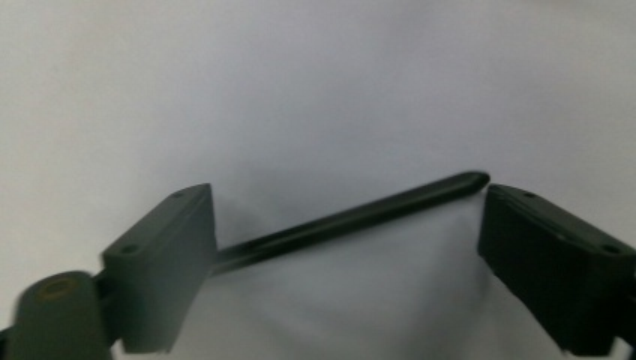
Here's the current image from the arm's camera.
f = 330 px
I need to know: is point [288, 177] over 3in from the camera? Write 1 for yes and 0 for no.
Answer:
1
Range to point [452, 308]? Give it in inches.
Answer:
Roughly 3.9in from the viewpoint.
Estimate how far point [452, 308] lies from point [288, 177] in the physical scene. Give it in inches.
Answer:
Straight line: 2.5in.
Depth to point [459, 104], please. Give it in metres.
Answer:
Roughly 0.102m from the viewpoint.
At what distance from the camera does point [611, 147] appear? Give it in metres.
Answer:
Roughly 0.097m.
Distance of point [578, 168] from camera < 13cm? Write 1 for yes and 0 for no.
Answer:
1
